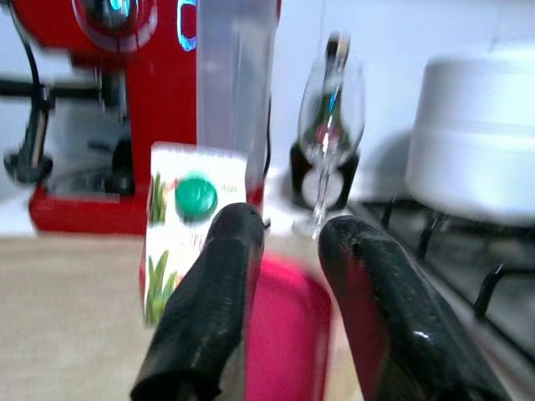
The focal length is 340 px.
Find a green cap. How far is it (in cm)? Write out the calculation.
Location: (196, 194)
Opposite edges: (196, 177), (196, 220)
Size in the image = 220 − 177 = 43 px
Real size ≈ 2.8 cm
Distance = focal length × real size ÷ size in the image = 340 × 2.8 ÷ 43 = 22.1 cm
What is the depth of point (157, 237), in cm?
21.8
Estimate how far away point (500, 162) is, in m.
0.337
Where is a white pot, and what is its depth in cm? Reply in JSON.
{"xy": [471, 166], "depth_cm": 35.4}
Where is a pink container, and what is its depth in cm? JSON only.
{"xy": [290, 325], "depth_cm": 11.9}
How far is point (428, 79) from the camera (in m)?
0.408
